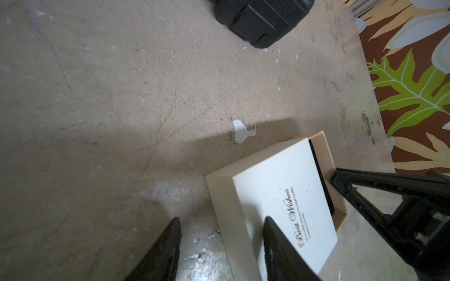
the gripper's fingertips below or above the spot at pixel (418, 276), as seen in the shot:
above
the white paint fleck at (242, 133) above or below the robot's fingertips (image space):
above
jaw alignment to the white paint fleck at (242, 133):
right by 1.8 centimeters, up by 2.5 centimeters
